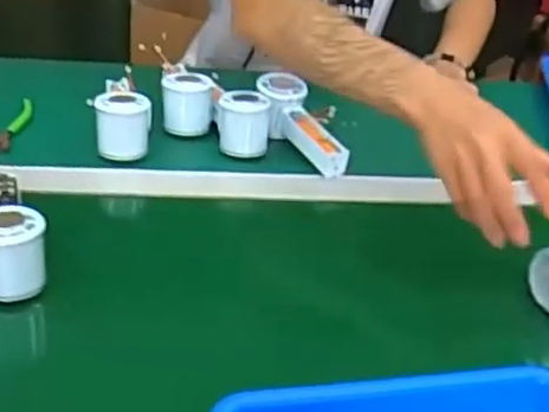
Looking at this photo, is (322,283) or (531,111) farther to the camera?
(531,111)

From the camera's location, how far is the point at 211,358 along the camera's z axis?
0.869 metres

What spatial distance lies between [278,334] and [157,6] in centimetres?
188.0

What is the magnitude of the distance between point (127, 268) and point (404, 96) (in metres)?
0.375

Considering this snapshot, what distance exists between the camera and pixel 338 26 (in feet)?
2.421

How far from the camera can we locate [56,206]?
82.0 centimetres

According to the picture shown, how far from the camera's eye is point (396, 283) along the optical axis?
0.836 m

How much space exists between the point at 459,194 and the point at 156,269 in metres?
0.378

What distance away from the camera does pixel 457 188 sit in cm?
63.6

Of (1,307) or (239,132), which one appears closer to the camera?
(1,307)

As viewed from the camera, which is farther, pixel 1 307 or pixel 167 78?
pixel 167 78

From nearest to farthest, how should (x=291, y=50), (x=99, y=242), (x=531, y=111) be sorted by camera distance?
(x=291, y=50) < (x=99, y=242) < (x=531, y=111)

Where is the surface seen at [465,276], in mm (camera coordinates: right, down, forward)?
(203, 75, 803)

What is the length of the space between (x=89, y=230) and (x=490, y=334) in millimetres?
448

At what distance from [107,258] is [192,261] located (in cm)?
9.8

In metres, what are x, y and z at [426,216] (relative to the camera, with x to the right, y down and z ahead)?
(0.166, 0.011, 0.823)

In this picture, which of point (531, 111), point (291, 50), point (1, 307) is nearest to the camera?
point (1, 307)

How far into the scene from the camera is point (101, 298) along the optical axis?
0.845 meters

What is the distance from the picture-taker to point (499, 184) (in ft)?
2.017

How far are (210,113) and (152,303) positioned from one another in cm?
23.0

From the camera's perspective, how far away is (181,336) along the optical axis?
2.847ft

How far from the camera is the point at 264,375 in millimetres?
864

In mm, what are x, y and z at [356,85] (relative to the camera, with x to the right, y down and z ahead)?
(79, -115, 719)
